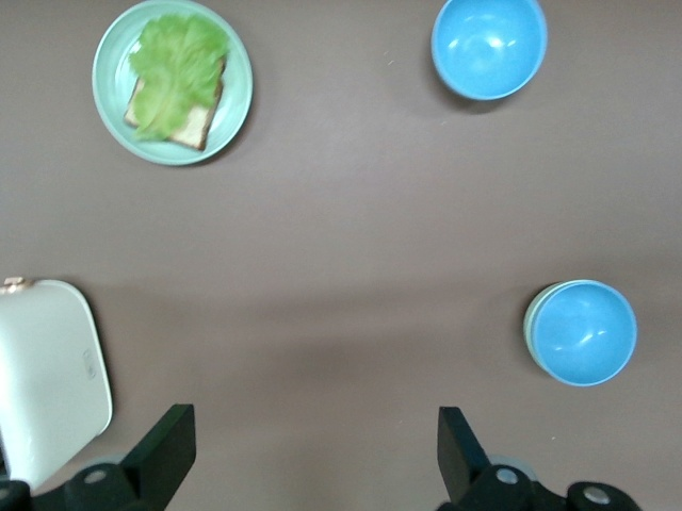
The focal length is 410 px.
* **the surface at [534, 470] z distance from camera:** 62 centimetres
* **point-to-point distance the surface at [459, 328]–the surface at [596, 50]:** 41 centimetres
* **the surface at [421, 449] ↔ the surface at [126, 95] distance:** 64 centimetres
